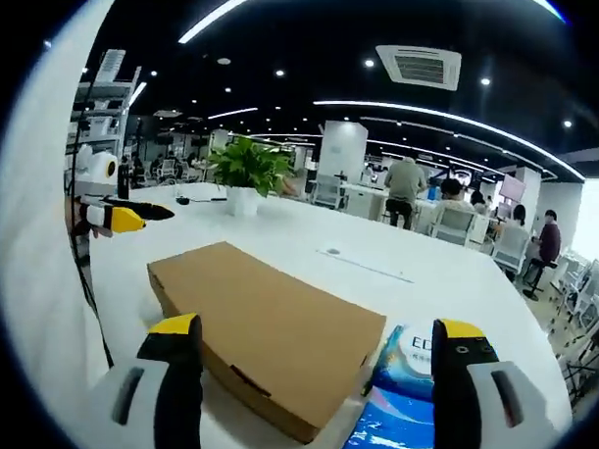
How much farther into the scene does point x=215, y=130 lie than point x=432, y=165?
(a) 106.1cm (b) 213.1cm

a

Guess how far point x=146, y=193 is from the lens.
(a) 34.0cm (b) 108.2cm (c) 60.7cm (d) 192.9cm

b

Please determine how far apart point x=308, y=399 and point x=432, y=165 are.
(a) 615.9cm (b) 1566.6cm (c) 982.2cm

a

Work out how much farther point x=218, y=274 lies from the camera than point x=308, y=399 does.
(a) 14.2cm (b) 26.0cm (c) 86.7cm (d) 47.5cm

a

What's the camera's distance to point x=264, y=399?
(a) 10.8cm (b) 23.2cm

a

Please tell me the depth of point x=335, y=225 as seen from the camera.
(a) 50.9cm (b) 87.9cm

b

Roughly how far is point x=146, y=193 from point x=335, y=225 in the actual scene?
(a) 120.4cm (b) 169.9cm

a

